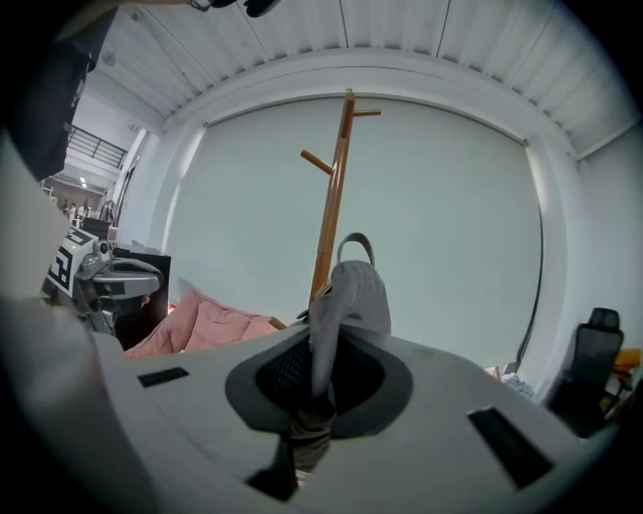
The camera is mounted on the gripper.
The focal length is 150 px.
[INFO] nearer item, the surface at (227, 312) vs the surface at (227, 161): the surface at (227, 312)
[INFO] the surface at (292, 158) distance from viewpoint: 101.7 centimeters
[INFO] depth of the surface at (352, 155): 92.6 centimeters
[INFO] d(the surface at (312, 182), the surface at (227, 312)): 101.7 centimeters
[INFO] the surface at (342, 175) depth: 33.5 centimeters
